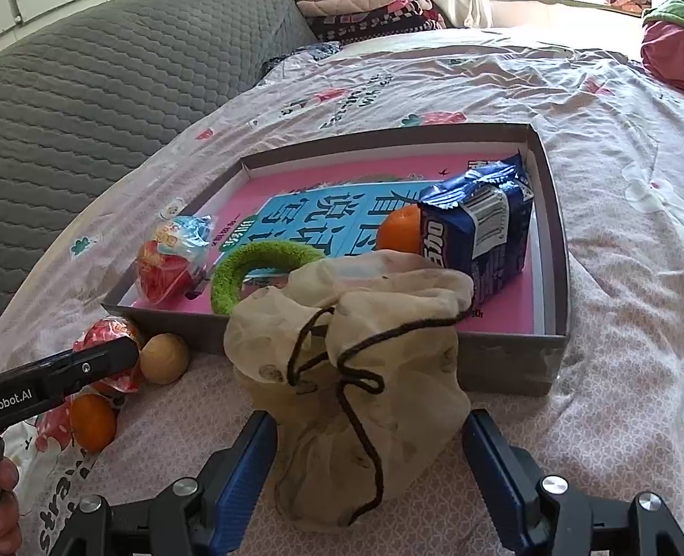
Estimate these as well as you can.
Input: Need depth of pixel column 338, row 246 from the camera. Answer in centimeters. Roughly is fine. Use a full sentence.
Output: The depth of pixel column 338, row 246 is 23 cm.
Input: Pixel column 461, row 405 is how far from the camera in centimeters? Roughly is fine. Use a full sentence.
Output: The depth of pixel column 461, row 405 is 10 cm.
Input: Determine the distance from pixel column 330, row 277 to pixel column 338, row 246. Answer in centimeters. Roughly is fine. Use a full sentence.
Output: Taking depth into account, pixel column 330, row 277 and pixel column 338, row 246 are 11 cm apart.
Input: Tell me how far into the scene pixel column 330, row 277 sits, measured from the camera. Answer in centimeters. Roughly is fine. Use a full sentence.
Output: Pixel column 330, row 277 is at a depth of 12 cm.
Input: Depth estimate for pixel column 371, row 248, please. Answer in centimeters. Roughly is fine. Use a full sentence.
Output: From the lens, pixel column 371, row 248 is about 22 cm away.
